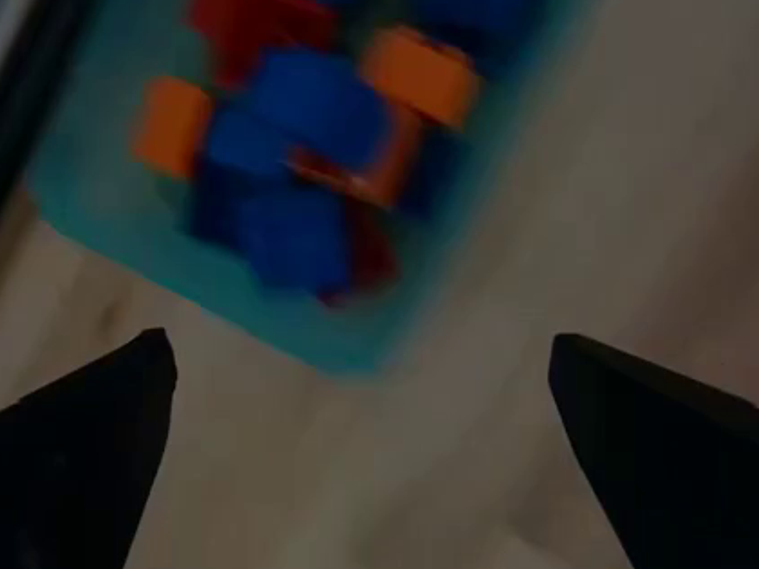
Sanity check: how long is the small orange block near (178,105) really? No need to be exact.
In the real world, the longest dimension of the small orange block near (178,105) is about 3 centimeters.
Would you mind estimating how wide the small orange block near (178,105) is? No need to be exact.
The real-world width of the small orange block near (178,105) is close to 2 centimeters.
